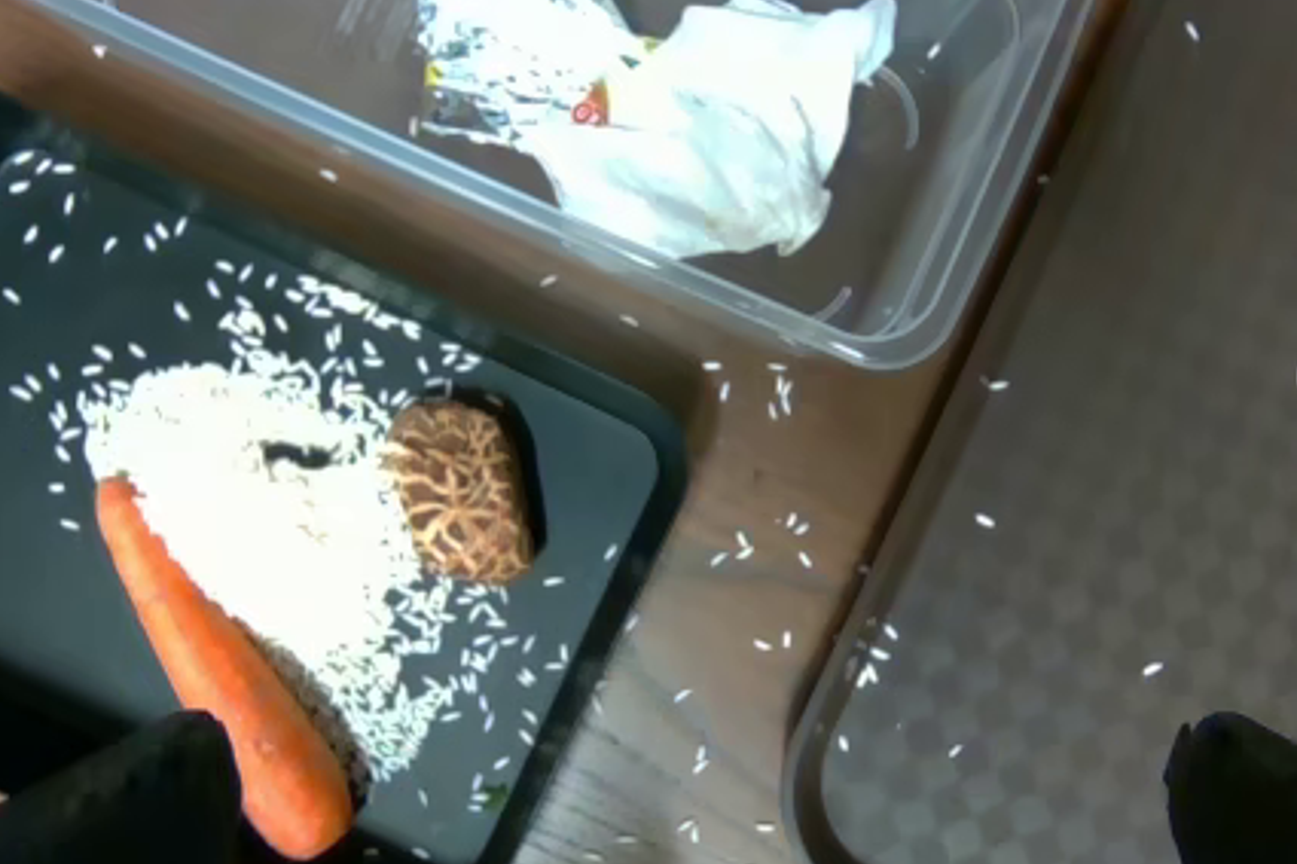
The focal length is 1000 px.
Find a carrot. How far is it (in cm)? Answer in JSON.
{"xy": [221, 673], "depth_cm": 31.1}
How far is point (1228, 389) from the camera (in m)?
0.345
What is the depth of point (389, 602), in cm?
33.4
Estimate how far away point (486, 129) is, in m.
0.330
